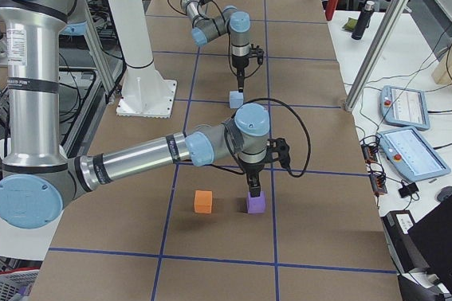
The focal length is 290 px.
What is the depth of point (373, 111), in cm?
157.9
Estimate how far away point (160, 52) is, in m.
1.706
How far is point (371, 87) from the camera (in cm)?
169.7
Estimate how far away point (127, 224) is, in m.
1.085
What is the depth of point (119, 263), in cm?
100.3
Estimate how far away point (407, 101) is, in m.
1.602
